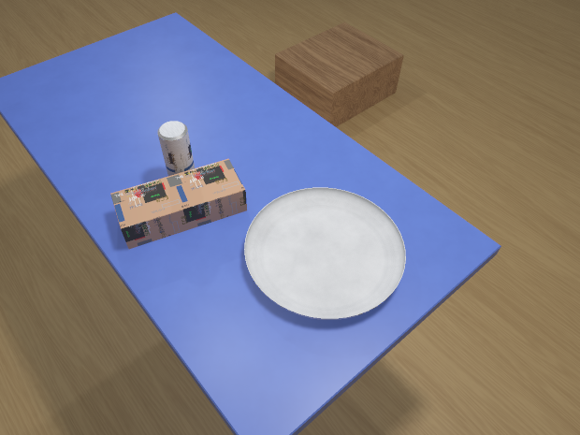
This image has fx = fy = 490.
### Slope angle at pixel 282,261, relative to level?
around 0°

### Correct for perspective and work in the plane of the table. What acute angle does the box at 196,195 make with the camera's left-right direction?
around 24°

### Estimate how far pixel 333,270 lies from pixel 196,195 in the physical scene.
around 27.3 centimeters

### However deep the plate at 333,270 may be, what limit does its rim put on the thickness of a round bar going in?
around 27.1 centimeters

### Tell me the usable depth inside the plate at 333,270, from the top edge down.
around 2.3 centimeters

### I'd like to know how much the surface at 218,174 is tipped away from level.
around 0°

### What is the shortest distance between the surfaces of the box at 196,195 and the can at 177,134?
around 0.7 centimeters

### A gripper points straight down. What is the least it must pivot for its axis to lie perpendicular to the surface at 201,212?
around 90°

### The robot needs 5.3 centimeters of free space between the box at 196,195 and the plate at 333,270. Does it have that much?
no

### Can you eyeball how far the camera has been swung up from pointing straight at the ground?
around 39°

